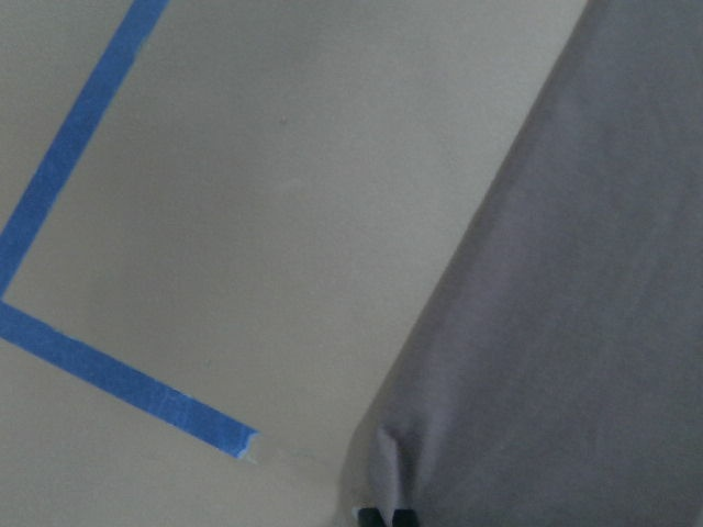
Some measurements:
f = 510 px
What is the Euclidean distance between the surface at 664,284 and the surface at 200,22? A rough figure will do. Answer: ~17 centimeters
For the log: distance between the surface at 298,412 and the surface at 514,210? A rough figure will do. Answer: ~9 centimeters
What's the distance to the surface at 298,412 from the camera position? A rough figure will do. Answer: ~16 centimeters
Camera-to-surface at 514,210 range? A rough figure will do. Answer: ~16 centimeters
